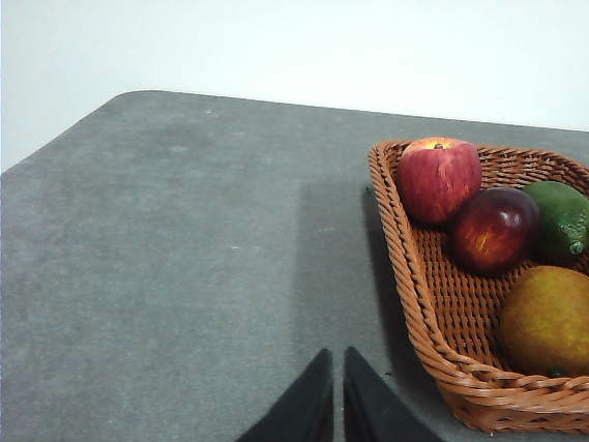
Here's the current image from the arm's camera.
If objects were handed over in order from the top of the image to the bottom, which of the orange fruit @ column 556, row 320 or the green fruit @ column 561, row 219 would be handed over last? the orange fruit
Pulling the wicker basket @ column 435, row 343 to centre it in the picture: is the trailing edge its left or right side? right
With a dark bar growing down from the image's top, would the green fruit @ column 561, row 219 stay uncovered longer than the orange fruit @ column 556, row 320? no
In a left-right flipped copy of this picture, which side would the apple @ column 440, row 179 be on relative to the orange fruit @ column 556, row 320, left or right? right
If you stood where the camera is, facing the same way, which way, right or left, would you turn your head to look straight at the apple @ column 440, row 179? right
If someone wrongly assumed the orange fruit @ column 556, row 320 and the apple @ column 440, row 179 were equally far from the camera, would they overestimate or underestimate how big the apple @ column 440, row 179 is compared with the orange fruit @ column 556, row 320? underestimate
